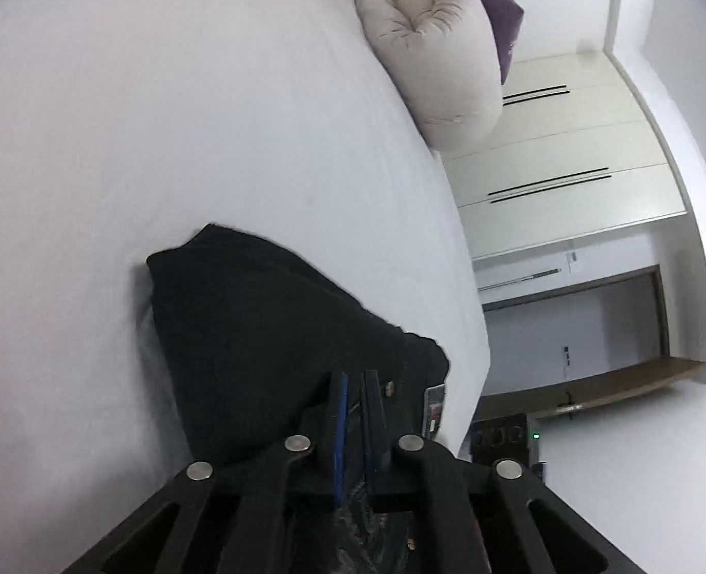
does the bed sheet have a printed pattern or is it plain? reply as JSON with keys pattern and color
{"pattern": "plain", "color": "white"}
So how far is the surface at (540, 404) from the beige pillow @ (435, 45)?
roughly 2.13m
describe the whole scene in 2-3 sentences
A black gripper reaches over a bed with a plain white sheet, where a folded dark garment lies right at the jaws. Pillows sit at the far edge of the bed. On the right, tilted by the camera angle, are pale cabinets with dark handles, white walls and an open wooden door.
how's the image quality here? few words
Slightly soft and grainy, wide-angle distortion
